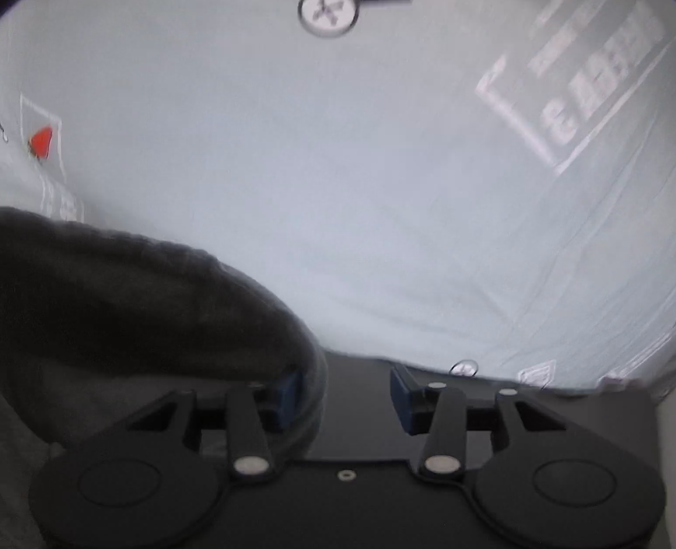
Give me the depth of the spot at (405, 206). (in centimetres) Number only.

19.4

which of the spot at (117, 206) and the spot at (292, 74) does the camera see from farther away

spot at (117, 206)

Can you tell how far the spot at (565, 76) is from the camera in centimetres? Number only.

12.3

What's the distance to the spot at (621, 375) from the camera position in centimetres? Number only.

37.5

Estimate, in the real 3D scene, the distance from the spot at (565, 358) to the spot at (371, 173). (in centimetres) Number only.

30.7

